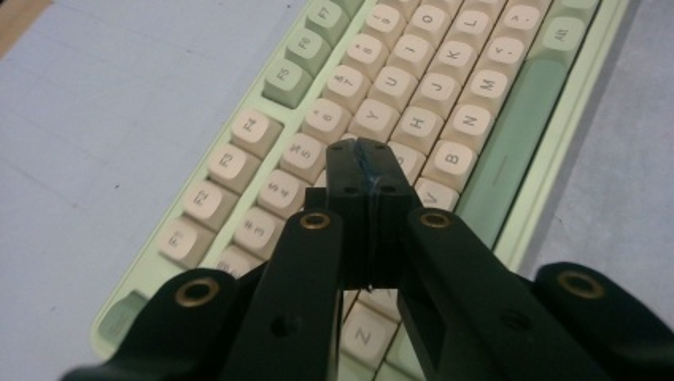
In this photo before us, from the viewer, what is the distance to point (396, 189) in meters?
0.087

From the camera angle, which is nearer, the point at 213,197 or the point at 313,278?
the point at 313,278

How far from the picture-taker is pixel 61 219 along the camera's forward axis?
0.203 m

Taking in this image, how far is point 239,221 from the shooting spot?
0.145 meters

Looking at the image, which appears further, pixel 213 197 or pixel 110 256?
pixel 110 256

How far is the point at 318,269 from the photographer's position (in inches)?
2.52

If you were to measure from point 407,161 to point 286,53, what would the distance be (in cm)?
7.7

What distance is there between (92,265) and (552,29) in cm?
25.7

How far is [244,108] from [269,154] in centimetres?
2.9

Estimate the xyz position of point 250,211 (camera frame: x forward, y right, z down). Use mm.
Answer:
(140, -35, 8)

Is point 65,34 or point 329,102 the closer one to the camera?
point 329,102

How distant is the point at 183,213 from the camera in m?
0.145

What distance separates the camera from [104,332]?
13.1cm

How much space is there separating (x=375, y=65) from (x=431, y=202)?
0.068 meters

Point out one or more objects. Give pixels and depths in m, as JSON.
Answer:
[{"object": "cream letter keys", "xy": [445, 111], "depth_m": 0.148}]

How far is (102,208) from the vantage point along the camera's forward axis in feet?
0.655

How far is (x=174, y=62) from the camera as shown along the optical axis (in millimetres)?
228

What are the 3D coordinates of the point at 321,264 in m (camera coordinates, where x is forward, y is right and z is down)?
(0.065, -0.003, 0.014)
